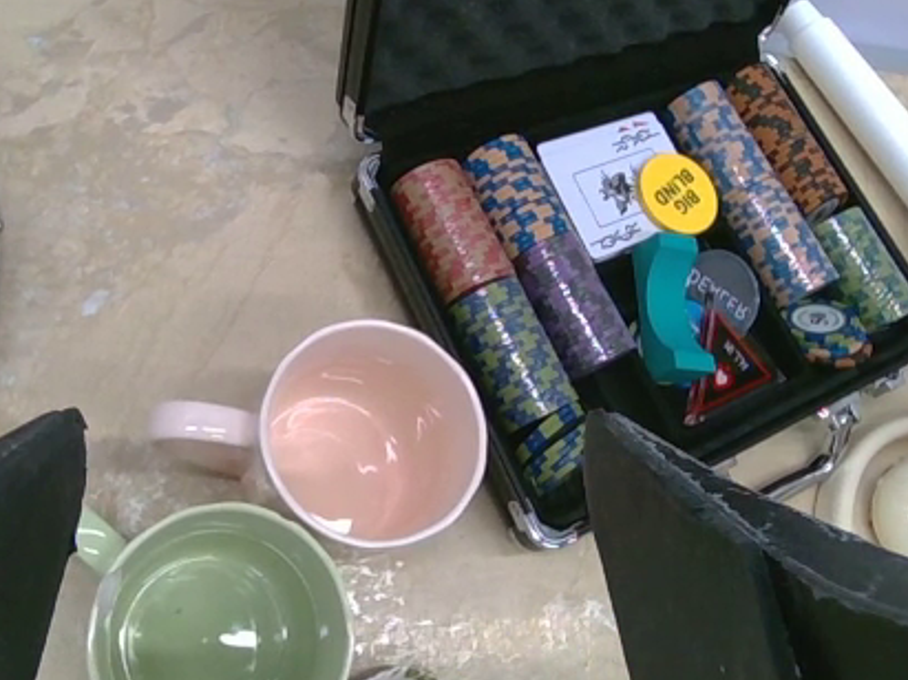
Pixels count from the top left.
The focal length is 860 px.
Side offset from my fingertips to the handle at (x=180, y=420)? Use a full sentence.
I need to move sideways to line up with the handle at (x=180, y=420), and the move is 6.3 cm to the left.

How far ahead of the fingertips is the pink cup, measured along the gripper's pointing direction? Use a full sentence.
Ignoring sideways offset, the pink cup is ahead of the fingertips along the tool axis by 13.7 cm.

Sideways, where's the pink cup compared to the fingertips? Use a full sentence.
The side-to-side move that centers the gripper on the pink cup is 0.4 cm to the right.

